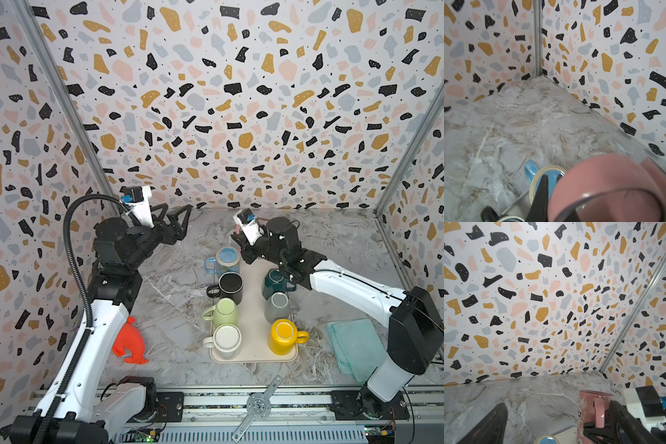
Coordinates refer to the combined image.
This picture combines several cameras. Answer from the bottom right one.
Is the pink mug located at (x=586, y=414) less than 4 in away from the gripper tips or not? No
